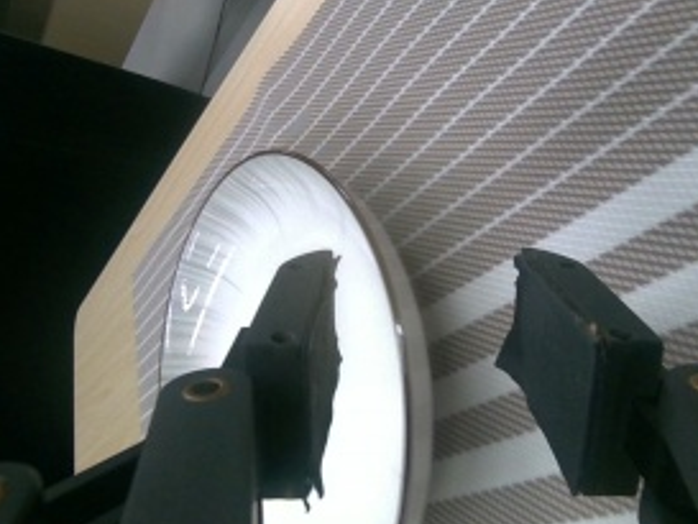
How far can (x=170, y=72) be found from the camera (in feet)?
6.655

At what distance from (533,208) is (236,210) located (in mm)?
137

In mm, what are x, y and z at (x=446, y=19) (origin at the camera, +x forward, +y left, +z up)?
(186, -33, 83)

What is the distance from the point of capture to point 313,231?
22.1 cm

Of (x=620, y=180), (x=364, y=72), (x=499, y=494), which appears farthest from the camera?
(x=364, y=72)

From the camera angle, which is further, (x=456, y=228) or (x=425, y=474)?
(x=456, y=228)

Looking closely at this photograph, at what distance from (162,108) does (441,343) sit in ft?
4.582

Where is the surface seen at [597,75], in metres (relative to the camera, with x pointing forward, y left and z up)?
(0.140, -0.064, 0.048)

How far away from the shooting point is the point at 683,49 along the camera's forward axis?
12.3 cm

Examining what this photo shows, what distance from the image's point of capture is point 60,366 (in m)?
1.307

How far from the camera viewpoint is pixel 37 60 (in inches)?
49.90

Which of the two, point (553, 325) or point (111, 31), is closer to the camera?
point (553, 325)

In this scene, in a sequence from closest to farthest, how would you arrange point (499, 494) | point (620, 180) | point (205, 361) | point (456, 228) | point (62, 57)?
point (620, 180), point (499, 494), point (456, 228), point (205, 361), point (62, 57)

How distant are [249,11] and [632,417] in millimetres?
1966

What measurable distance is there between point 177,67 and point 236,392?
7.135ft

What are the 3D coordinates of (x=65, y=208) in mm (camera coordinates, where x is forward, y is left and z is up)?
(1386, 692, 132)

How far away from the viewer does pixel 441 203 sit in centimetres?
18.1

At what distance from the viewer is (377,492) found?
0.194 m

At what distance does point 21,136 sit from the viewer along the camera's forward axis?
4.277 ft

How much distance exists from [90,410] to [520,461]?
0.464m

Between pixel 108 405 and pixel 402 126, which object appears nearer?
pixel 402 126

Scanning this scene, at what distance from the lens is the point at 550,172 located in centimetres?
14.9

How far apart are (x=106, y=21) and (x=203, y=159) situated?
1.547m
